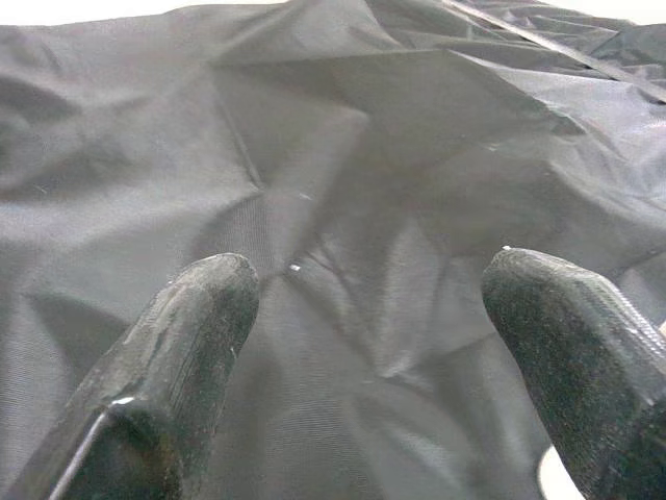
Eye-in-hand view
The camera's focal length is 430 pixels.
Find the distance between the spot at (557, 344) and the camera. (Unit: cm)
Approx. 7.4 centimeters.
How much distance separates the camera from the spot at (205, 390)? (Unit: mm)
Approx. 69 millimeters.
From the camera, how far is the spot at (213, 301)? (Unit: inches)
Approx. 3.0 inches.
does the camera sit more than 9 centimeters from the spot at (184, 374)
No.
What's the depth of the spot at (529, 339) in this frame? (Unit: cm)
Approx. 8.3 centimeters.
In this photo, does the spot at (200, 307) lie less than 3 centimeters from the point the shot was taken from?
No.
